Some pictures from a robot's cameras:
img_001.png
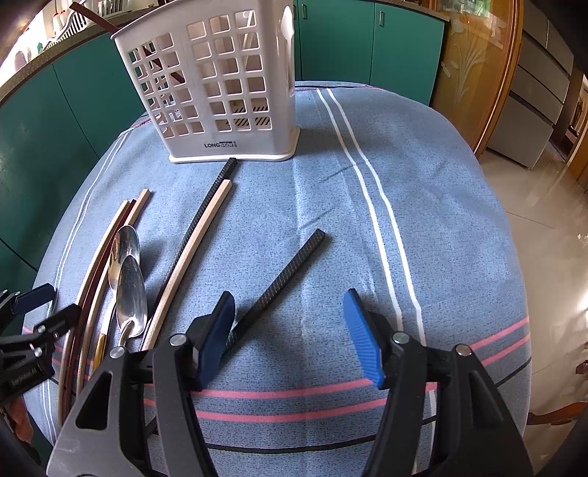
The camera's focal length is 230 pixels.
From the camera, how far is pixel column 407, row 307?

12.0 cm

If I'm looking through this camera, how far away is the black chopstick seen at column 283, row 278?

13.5 cm

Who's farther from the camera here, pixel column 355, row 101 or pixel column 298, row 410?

Pixel column 355, row 101

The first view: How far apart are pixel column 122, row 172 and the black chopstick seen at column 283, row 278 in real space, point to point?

24.3 cm

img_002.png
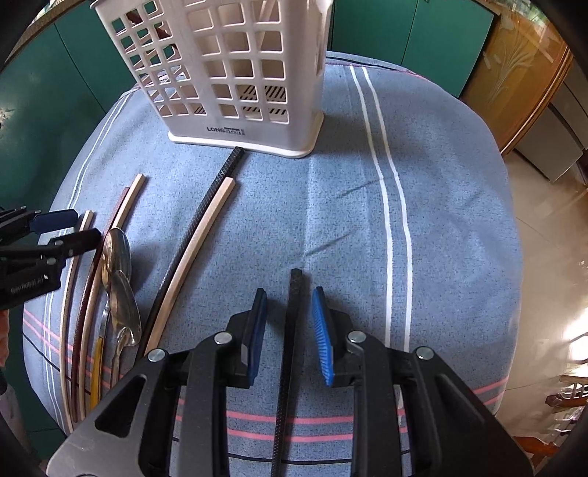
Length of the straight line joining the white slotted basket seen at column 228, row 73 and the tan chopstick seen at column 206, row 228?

9.8 cm

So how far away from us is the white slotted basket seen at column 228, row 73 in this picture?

10.1 cm

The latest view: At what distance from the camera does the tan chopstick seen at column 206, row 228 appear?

14.1 cm

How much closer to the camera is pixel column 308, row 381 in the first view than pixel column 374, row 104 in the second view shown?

7.3 cm

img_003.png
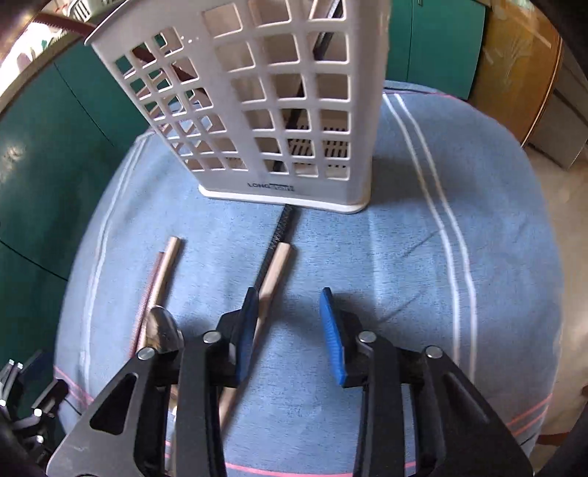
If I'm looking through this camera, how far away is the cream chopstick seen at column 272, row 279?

13.6 cm

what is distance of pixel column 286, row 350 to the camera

12.1 cm

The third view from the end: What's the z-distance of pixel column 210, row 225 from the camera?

16.2 cm

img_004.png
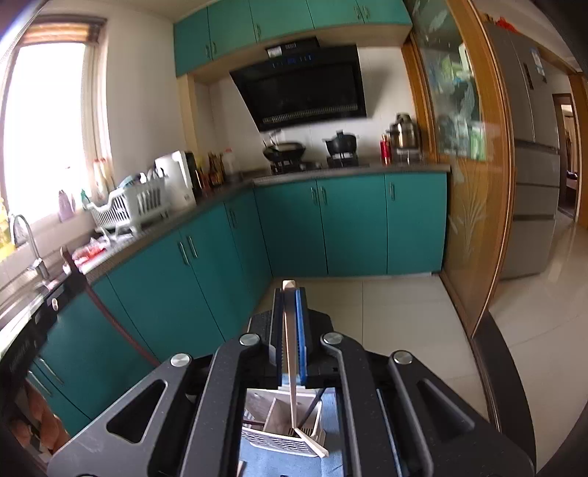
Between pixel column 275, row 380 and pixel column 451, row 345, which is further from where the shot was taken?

Pixel column 451, row 345

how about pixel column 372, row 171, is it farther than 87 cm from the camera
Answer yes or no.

Yes

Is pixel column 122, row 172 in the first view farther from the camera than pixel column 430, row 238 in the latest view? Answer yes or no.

No

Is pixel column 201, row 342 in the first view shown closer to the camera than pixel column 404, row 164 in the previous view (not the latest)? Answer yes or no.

Yes

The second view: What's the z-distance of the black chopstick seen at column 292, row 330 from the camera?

12.3 cm

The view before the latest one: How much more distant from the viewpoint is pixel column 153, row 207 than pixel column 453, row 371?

13.3 cm

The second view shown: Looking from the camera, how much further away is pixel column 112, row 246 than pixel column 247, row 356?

4.8 cm

